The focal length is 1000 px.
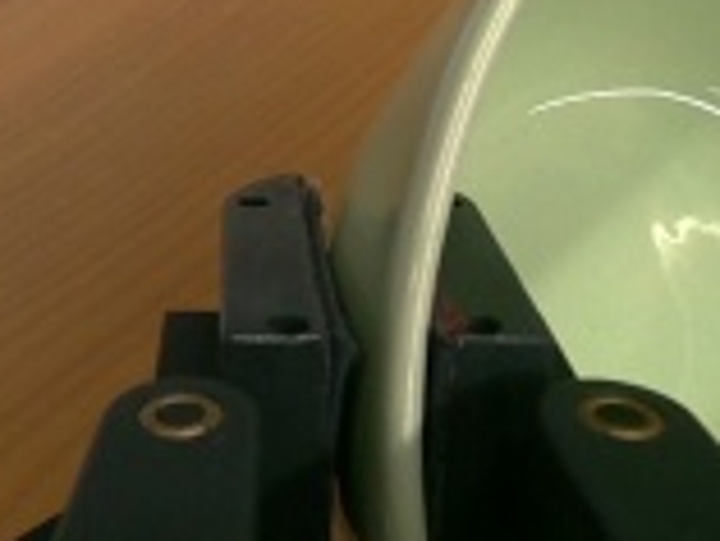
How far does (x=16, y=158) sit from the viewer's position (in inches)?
7.72

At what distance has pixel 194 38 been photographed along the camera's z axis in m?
0.21

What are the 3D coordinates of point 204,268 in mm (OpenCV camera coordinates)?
(-33, -1, 204)

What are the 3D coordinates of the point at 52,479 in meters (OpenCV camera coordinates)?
(-0.059, 0.040, 0.186)

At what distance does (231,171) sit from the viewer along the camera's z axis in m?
0.21

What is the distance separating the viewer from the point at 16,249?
7.58 inches

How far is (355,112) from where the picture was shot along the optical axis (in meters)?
0.22

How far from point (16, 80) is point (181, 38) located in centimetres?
3.7

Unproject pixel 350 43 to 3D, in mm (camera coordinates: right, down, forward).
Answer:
(-3, -52, 226)

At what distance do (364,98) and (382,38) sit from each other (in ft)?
0.05

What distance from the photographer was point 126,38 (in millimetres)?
209

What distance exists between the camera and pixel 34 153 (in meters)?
0.20

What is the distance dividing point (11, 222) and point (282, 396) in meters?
0.13

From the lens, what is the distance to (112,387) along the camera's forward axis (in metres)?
0.19

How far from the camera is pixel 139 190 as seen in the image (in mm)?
203
